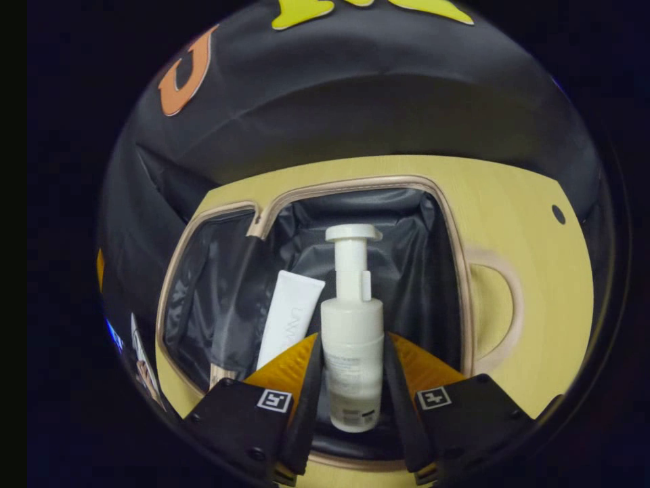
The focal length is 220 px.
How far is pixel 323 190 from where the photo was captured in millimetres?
315

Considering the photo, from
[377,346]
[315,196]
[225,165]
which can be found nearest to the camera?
[377,346]

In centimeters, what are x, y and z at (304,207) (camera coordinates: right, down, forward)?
(-3.1, -6.4, 33.3)

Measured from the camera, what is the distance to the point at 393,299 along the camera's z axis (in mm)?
251

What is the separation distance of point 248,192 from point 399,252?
368 mm

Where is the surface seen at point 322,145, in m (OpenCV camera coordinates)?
(-0.011, -0.265, 0.482)

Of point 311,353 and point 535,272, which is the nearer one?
point 311,353

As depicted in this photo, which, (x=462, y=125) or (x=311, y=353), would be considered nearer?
(x=311, y=353)

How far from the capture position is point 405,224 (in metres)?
0.30

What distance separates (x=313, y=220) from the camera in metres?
0.35

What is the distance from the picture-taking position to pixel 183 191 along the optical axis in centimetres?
46.6

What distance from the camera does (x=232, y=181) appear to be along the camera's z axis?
497 mm

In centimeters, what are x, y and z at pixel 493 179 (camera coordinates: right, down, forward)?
(32.6, -15.7, 33.3)

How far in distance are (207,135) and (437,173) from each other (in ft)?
1.60

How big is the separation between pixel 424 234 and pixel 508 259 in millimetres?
141

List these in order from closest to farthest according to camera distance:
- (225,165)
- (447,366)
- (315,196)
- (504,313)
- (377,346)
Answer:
(447,366) < (377,346) < (504,313) < (315,196) < (225,165)

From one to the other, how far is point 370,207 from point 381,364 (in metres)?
0.25

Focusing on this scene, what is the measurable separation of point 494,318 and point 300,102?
55.7 centimetres

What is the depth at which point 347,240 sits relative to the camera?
12.2cm

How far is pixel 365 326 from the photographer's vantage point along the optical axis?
10.7 cm

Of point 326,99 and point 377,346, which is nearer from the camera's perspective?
point 377,346

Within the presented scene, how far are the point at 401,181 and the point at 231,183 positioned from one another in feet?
1.40

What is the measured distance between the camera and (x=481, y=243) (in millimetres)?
269
